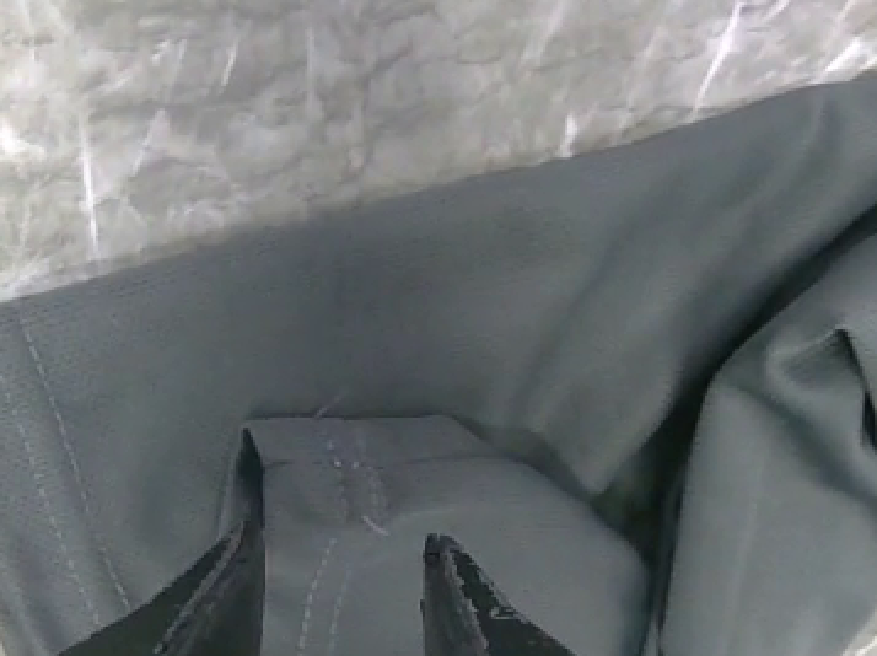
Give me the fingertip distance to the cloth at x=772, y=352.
8.8 cm
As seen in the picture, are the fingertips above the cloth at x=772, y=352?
no
